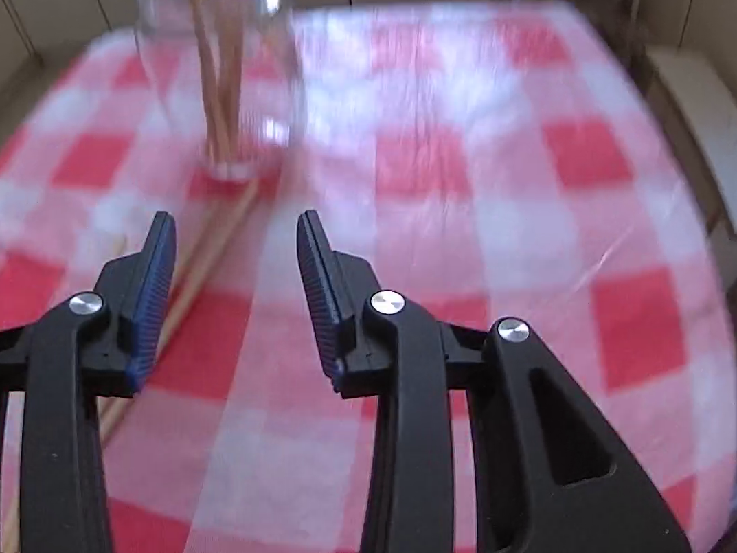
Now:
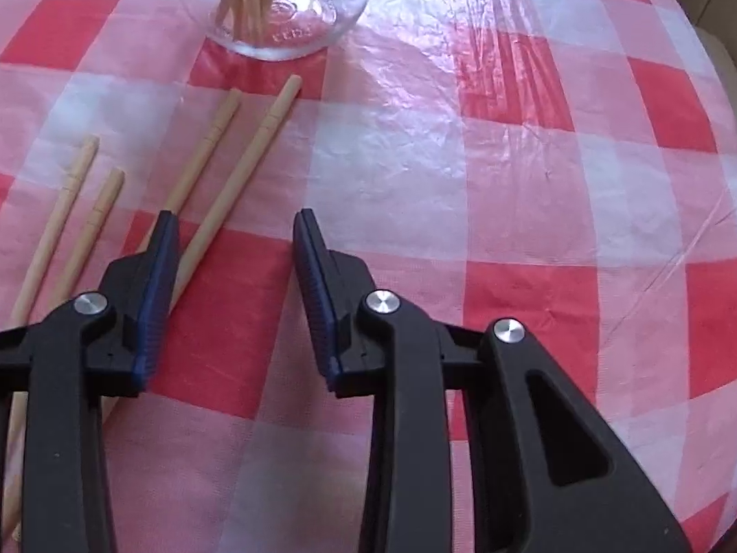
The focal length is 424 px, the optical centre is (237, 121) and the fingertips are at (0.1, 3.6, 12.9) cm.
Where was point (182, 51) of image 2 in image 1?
[181, 173]
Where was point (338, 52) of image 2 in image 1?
[289, 162]
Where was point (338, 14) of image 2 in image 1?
[287, 133]
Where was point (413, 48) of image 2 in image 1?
[346, 150]
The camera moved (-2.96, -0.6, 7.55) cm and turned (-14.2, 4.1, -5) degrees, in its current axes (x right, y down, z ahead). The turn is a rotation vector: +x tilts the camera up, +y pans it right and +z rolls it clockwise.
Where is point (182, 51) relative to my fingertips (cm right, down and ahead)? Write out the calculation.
Same point in image 1: (181, 173)
Lens distortion: small
Without the rotation = (181, 173) rotated by (14.2, -4.1, 5) degrees = (150, 61)
Disparity in x = 150 − 182 = -32 px
Pixels from centre = 150 − 237 = -87 px
Depth = (focal length × move right − pixels from centre × move ahead) / disparity = (424 × (-2.96) − (-87) × 7.55) / (-32) = (-1255.04 − (-656.85)) / (-32) = -598.19 / (-32) = 18.7 cm
Right of the camera = (x − centre x) × depth / focal length = (182 − 237) × 18.7 / 424 = -2.4 cm
Down from the camera = (y − centre y) × depth / focal length = (51 − 121) × 18.7 / 424 = -3.1 cm
Offset = (right, down, depth) − fingertips = (-2.4, -3.1, 18.7) − (0.1, 3.6, 12.9) = (-2.5, -6.7, 5.8) cm
Between the fingers? no
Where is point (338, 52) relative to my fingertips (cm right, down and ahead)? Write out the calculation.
Same point in image 1: (289, 162)
Lens distortion: small
Without the rotation = (289, 162) rotated by (14.2, -4.1, 5) degrees = (259, 60)
Disparity in x = 259 − 338 = -79 px
Pixels from centre = 259 − 237 = 22 px
Depth = (focal length × move right − pixels from centre × move ahead) / disparity = (424 × (-2.96) − 22 × 7.55) / (-79) = (-1255.04 − 166.1) / (-79) = -1421.14 / (-79) = 18.0 cm
Right of the camera ≈ 4.5 cm
Down from the camera ≈ -3.0 cm
Offset = (right, down, depth) − fingertips = (4.5, -3.0, 18.0) − (0.1, 3.6, 12.9) = (4.4, -6.6, 5.1) cm
Between the fingers? no
